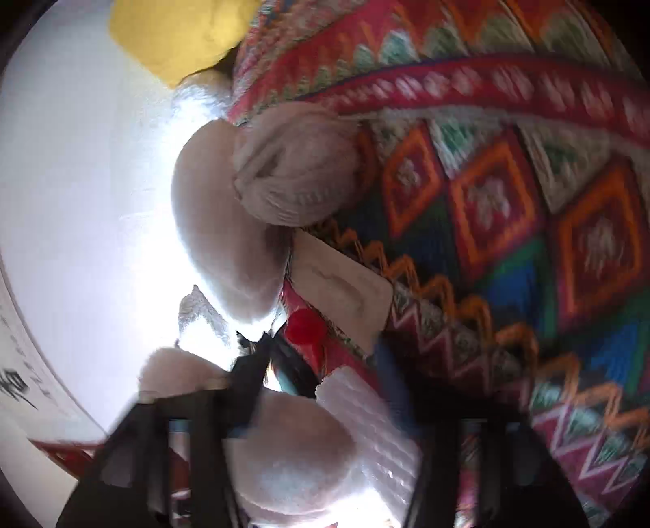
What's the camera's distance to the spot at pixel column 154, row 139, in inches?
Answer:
About 17.8in.
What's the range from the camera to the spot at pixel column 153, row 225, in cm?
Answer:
That's 54.0cm.
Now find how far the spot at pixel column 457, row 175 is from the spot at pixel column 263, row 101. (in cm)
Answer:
Around 23.0cm.
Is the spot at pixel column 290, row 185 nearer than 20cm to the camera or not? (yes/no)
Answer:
Yes
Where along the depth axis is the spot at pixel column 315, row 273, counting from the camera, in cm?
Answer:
It's about 16.6cm away.
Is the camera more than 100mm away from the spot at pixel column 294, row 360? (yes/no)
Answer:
Yes
